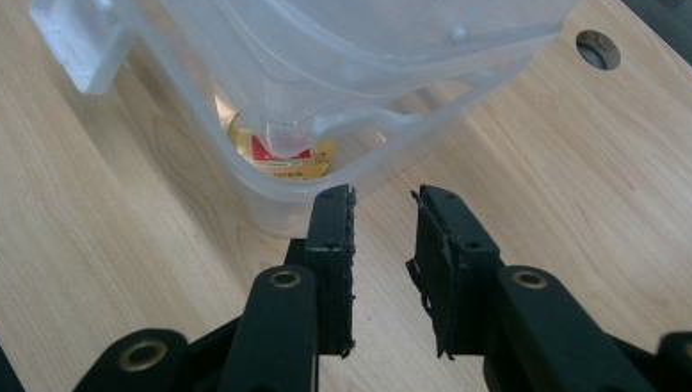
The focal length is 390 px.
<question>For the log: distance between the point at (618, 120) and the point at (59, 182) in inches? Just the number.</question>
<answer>17.5</answer>
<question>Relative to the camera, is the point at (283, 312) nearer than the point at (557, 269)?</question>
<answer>Yes.</answer>
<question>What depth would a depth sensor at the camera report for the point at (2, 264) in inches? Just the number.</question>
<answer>8.6</answer>
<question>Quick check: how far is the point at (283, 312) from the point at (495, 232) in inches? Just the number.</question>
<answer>9.9</answer>
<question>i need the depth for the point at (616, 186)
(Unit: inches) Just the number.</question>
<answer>12.6</answer>
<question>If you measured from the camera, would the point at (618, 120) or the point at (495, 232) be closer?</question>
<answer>point at (495, 232)</answer>
